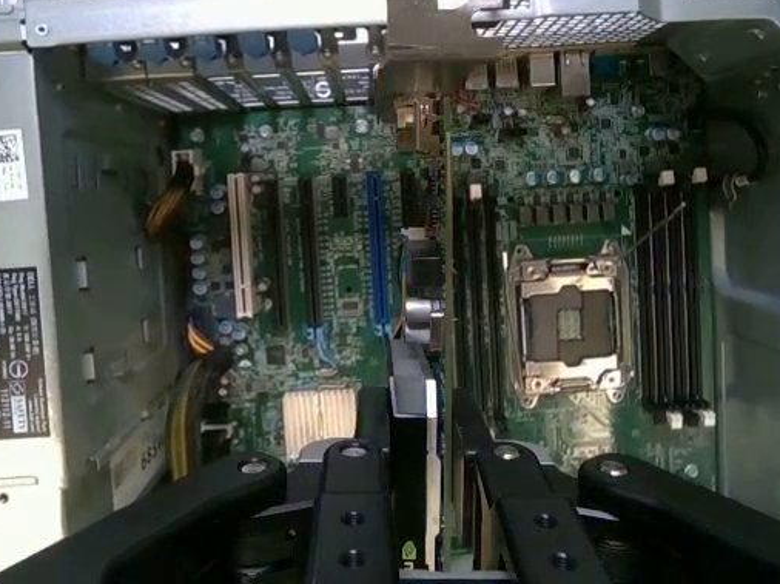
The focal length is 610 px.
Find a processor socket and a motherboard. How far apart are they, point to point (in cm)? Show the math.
Processor socket: pixel (569, 302), depth ≈ 37.2 cm
Motherboard: pixel (566, 198), depth ≈ 37.2 cm
Difference in the image plane ≈ 6.4 cm
Depth difference = 37.2 - 37.2 = 0.0 cm
Total distance = √(difference in the image plane² + depth difference²) = √(6.4² + 0.0²) = 6.4 cm
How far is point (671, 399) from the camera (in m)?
0.374
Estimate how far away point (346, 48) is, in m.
0.261
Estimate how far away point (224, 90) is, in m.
0.301
